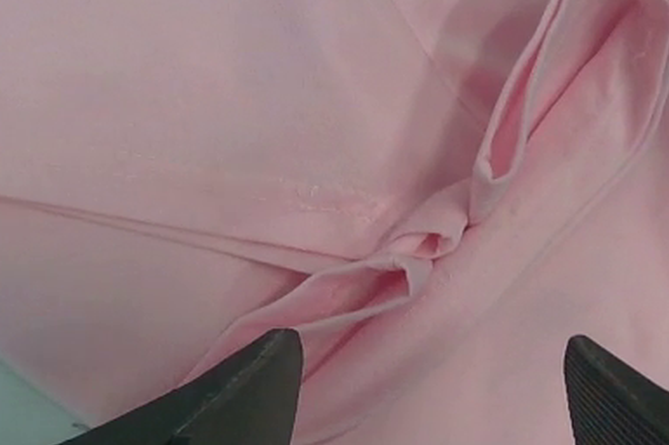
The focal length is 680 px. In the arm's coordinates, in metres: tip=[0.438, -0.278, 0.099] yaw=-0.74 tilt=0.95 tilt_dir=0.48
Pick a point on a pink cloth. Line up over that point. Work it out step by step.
Pink cloth: at (225, 94)
Where the gripper would land: (341, 326)
Offset right in the picture ≈ -0.031 m
Offset up in the picture ≈ 0.069 m
Picture right, in the arm's axes = (cos(yaw), sin(yaw)) = (cos(-0.74), sin(-0.74)) = (0.738, -0.674)
Picture up, in the arm's axes = (-sin(yaw), cos(yaw)) = (0.674, 0.738)
Move = offset right × picture right + offset up × picture up = -0.031 × (0.738, -0.674) + 0.069 × (0.674, 0.738) = (0.024, 0.072) m
Goal = tip + move = (0.438, -0.278) + (0.024, 0.072) = (0.462, -0.206) m
Length of the move = √(0.024² + 0.072²) = 0.076 m
Lined up already (within 0.02 m)? 0.076 ≥ 0.02, so no
